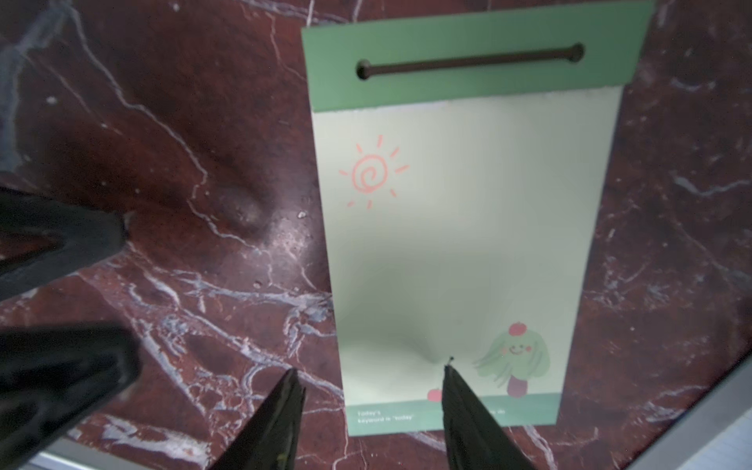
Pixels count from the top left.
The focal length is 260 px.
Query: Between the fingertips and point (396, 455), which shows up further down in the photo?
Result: point (396, 455)
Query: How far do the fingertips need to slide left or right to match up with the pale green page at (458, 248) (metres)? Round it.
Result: right: 0.03 metres
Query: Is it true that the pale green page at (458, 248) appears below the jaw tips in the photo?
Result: no
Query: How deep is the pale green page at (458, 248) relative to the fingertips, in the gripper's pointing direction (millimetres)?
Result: 16 millimetres
